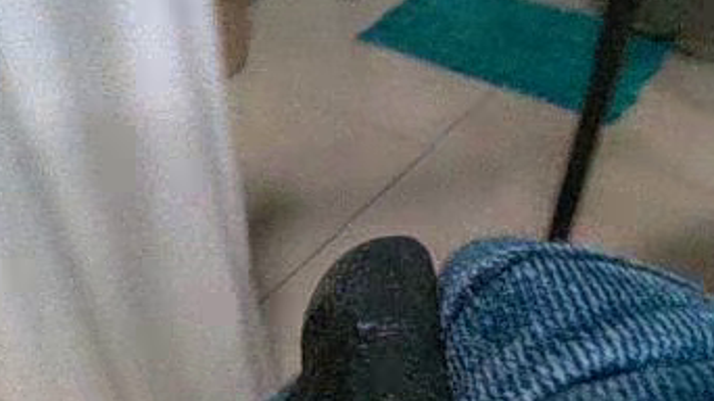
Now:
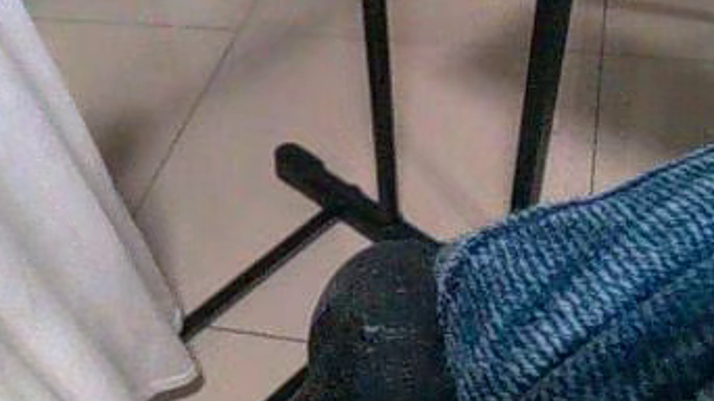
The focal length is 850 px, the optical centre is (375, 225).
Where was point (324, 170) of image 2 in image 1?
hidden
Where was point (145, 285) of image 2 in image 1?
[258, 378]
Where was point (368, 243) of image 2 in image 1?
out of view
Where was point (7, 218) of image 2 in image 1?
[157, 290]
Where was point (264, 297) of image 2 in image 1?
out of view
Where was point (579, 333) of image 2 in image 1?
on the gripper
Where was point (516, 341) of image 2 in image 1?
on the gripper
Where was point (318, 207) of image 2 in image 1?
hidden
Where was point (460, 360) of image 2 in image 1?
on the gripper
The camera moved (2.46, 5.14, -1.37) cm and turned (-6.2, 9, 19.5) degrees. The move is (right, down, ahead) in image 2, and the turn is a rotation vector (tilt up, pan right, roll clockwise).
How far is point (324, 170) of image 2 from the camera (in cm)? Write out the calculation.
Same point in image 1: hidden, so can't triangulate
Depth by eye ~ 98.7 cm
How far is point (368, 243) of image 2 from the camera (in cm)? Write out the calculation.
Same point in image 1: out of view, so can't triangulate
Depth by eye ~ 95.0 cm
